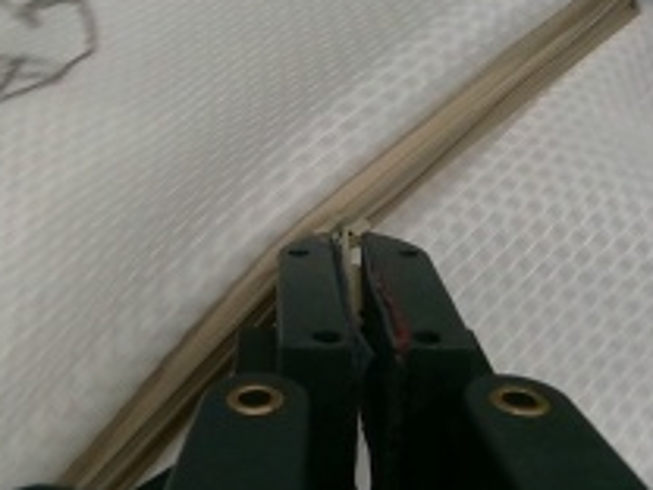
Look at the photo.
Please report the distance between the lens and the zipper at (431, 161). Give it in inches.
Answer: Somewhere near 5.4in.
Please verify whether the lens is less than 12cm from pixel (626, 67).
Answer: No
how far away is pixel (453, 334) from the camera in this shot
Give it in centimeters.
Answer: Roughly 8.2cm.
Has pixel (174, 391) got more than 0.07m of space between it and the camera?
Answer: Yes
